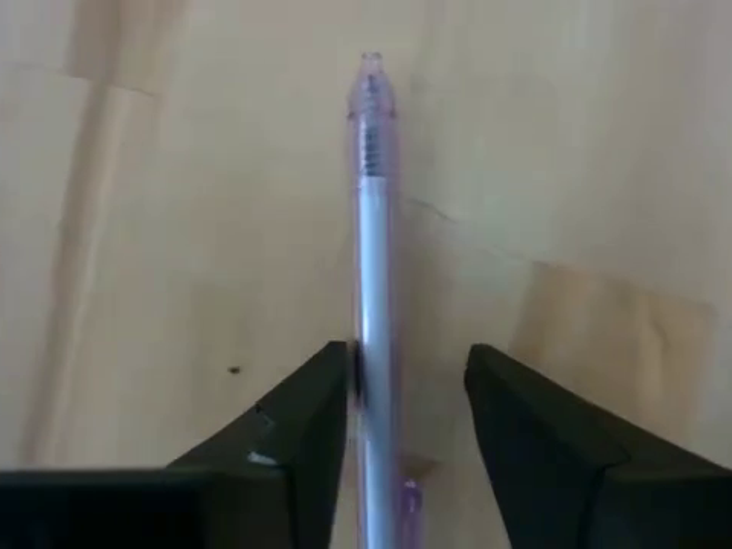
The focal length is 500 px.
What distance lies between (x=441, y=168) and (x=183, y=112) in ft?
0.153

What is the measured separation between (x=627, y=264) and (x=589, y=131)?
2.5cm

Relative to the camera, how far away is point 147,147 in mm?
88

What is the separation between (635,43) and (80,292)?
109 millimetres

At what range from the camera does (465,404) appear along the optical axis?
3.50 inches

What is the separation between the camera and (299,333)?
0.086 m

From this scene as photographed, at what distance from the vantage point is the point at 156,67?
87mm

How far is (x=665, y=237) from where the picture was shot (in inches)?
3.53

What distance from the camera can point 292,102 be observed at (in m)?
0.087

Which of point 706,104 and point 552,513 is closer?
point 552,513

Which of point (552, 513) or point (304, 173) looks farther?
point (304, 173)

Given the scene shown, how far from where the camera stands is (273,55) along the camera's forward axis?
8.7cm

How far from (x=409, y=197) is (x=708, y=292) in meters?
0.059

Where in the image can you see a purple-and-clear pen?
[372,229]

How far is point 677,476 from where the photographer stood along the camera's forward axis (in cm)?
4.5

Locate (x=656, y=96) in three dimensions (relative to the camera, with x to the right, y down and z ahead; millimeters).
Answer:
(52, -32, 88)

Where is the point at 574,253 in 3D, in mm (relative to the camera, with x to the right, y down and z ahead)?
(38, -4, 90)
